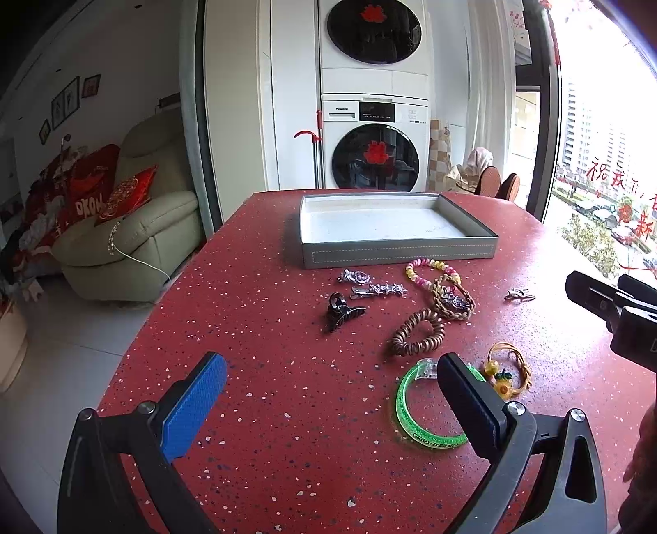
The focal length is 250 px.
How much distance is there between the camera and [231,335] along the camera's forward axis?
230 millimetres

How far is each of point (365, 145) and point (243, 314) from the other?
126.0 centimetres

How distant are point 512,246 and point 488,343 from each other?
0.267 meters

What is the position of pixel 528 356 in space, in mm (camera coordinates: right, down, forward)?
(193, 74, 186)

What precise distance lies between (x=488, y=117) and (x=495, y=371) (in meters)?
1.400

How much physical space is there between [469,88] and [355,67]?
0.743 metres

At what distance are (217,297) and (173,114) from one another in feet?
5.052

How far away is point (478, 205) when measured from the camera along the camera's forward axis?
0.543m

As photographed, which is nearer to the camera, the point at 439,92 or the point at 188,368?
the point at 188,368

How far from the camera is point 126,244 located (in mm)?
757

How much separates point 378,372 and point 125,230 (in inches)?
41.37

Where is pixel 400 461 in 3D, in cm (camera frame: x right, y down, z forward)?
(4.5, 11.8, 13.1)

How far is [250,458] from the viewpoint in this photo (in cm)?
13.4

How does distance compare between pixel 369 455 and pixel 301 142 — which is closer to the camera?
pixel 369 455

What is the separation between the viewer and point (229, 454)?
135 mm

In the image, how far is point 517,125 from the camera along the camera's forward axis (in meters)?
0.946

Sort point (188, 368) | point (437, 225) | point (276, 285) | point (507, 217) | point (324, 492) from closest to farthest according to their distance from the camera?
point (324, 492)
point (188, 368)
point (276, 285)
point (437, 225)
point (507, 217)

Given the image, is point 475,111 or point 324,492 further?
point 475,111

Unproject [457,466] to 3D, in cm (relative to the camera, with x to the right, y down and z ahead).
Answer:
(8.5, 12.4, 12.0)

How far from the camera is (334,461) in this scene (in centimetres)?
13.5

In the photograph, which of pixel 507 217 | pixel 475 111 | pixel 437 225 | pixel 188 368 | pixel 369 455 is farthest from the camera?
pixel 475 111

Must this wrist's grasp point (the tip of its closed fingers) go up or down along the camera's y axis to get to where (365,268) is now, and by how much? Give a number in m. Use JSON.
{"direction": "up", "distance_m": 0.051}

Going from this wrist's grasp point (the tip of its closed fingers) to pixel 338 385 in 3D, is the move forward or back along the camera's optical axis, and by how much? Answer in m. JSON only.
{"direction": "forward", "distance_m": 0.054}

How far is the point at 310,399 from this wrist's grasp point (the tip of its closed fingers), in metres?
0.071

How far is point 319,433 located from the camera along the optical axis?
5.99 inches

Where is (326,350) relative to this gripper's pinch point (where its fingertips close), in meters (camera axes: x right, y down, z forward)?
(-0.004, 0.025, 0.084)

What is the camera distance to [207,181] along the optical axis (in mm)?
1064
